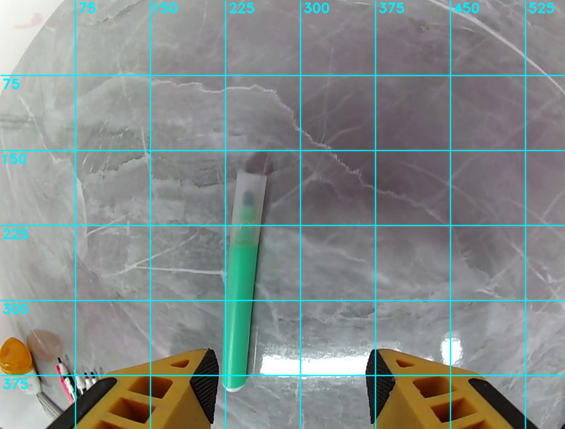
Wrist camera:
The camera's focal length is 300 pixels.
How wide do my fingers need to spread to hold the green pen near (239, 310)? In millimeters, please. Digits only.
15
